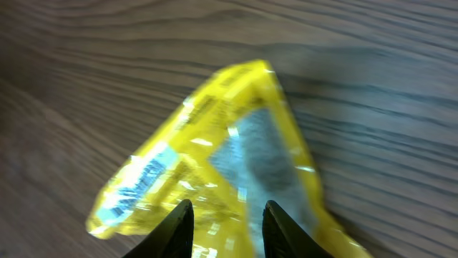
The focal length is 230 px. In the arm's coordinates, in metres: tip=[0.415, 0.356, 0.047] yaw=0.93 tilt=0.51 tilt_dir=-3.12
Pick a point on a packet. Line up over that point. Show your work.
Packet: at (225, 158)
Where the gripper would land: (251, 185)
Error right in the picture ≈ -0.015 m
Error up in the picture ≈ 0.015 m
Picture right, in the arm's axes = (cos(yaw), sin(yaw)) = (cos(0.93), sin(0.93)) = (0.598, 0.802)
Picture up, in the arm's axes = (-sin(yaw), cos(yaw)) = (-0.802, 0.598)
Move = error right × picture right + error up × picture up = -0.015 × (0.598, 0.802) + 0.015 × (-0.802, 0.598) = (-0.021, -0.003) m
Goal = tip + move = (0.415, 0.356) + (-0.021, -0.003) = (0.394, 0.353) m
Distance to move = √((-0.021)² + (-0.003)²) = 0.021 m
Lined up before moving (within 0.02 m)? 0.021 ≥ 0.02, so no
